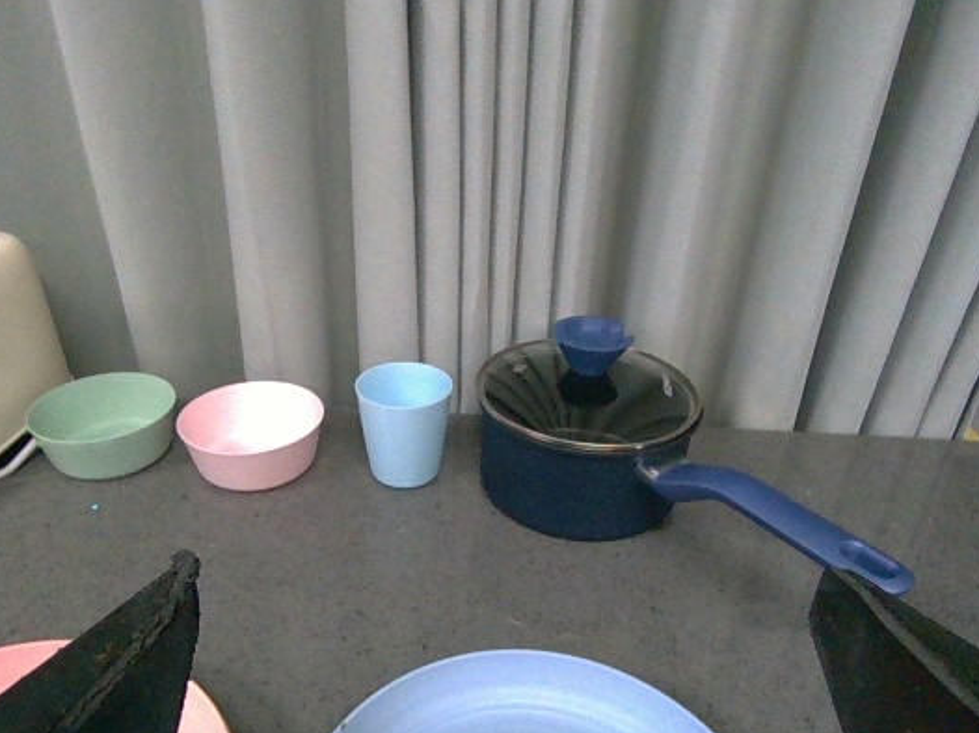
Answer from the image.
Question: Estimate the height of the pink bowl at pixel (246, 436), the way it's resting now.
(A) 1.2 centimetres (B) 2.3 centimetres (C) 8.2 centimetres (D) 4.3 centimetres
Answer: D

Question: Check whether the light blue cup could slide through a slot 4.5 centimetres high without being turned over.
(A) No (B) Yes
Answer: A

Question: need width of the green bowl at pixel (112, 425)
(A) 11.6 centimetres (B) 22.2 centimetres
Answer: A

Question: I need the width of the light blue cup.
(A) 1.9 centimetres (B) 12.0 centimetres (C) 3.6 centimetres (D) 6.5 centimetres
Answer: D

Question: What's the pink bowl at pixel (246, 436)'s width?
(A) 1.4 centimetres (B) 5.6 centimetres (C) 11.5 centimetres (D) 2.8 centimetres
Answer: C

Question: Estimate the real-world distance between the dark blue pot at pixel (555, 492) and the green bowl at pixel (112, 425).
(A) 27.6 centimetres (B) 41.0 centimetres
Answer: B

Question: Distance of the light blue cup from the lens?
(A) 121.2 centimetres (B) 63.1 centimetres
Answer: B

